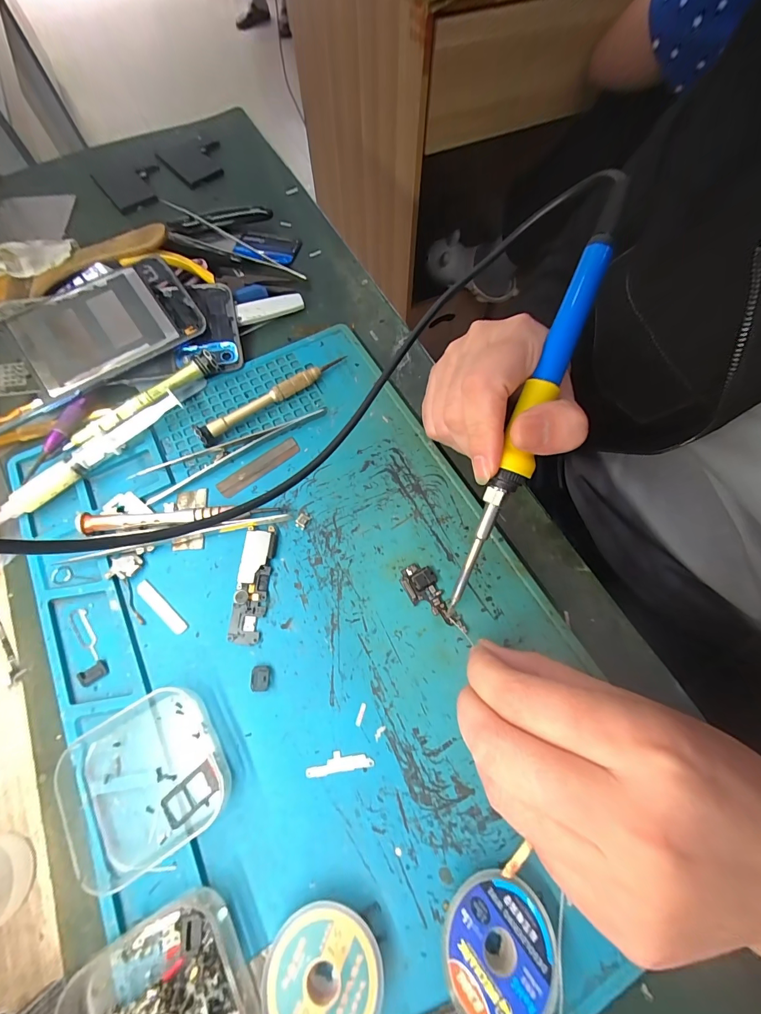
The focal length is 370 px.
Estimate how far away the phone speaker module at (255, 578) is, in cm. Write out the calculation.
Opposite edges: (261, 529), (243, 645)
Actual size across the view ≈ 6.7 cm
Size in pixels = √((261 − 243)² + (645 − 529)²) = 117 px
Distance = focal length × actual size ÷ size in pixels = 370 × 6.7 ÷ 117 = 21.2 cm
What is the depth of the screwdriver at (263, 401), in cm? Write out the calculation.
Opposite edges: (198, 435), (343, 357)
Actual size across the view ≈ 11.2 cm
Size in pixels = √((343 − 198)² + (435 − 357)²) = 165 px
Distance = focal length × actual size ÷ size in pixels = 370 × 11.2 ÷ 165 = 25.1 cm
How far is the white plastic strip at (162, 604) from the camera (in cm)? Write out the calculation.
Opposite edges: (138, 583), (184, 632)
Actual size across the view ≈ 3.7 cm
Size in pixels = √((184 − 138)² + (632 − 583)²) = 67 px
Distance = focal length × actual size ÷ size in pixels = 370 × 3.7 ÷ 67 = 20.4 cm
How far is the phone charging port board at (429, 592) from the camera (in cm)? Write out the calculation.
Opposite edges: (425, 566), (465, 633)
Actual size across the view ≈ 4.4 cm
Size in pixels = √((465 − 425)² + (633 − 566)²) = 78 px
Distance = focal length × actual size ÷ size in pixels = 370 × 4.4 ÷ 78 = 20.9 cm
